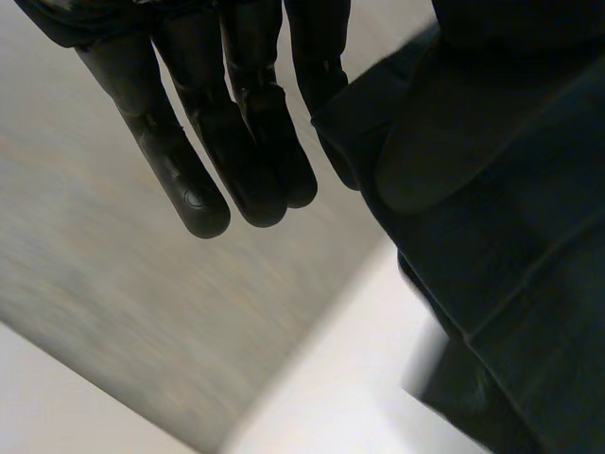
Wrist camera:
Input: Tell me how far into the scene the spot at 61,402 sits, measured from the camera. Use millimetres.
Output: Depth: 535 millimetres.
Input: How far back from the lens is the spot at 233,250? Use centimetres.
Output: 64.3 centimetres, roughly.
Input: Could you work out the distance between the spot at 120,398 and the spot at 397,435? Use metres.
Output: The distance is about 0.493 metres.
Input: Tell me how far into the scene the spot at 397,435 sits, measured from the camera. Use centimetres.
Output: About 34.2 centimetres.
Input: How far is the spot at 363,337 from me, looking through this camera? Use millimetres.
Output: The spot at 363,337 sits about 506 millimetres away.
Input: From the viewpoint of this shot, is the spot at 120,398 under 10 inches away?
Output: nope
